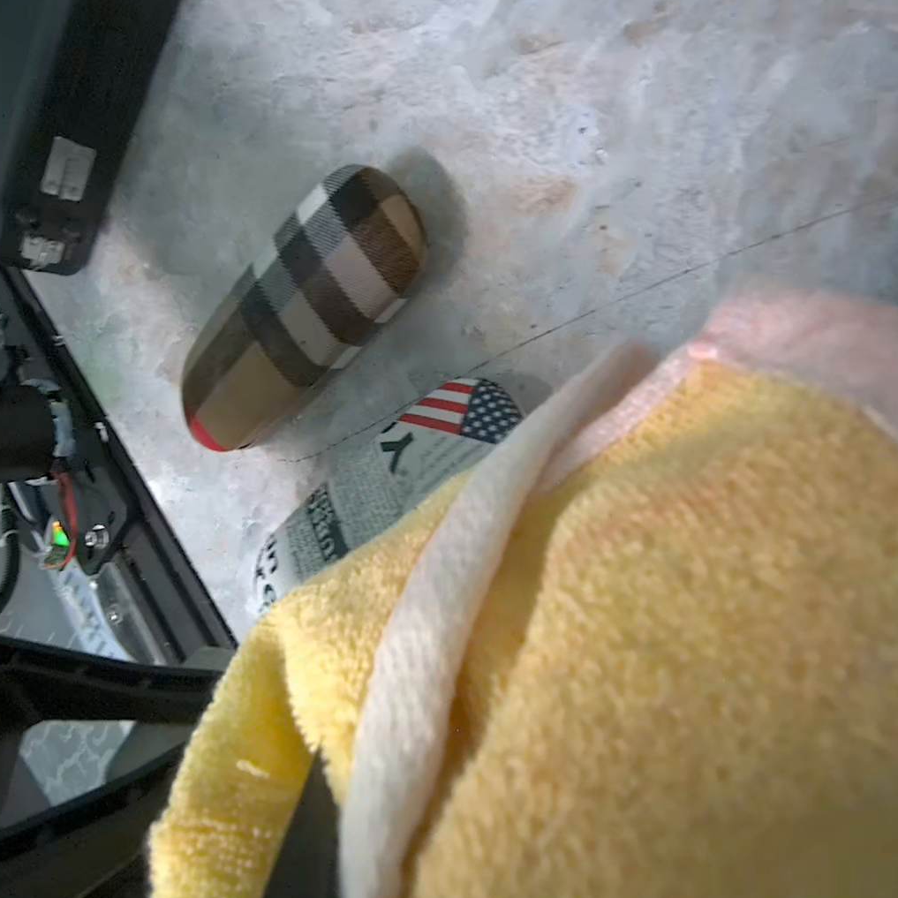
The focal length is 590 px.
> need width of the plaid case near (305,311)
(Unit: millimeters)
roughly 61 millimeters
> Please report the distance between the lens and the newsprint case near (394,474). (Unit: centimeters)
roughly 24.6 centimeters
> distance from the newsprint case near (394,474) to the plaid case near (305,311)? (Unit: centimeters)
roughly 7.9 centimeters
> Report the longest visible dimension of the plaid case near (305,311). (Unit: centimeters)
roughly 15.5 centimeters
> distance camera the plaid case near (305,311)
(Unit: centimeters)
roughly 26.5 centimeters
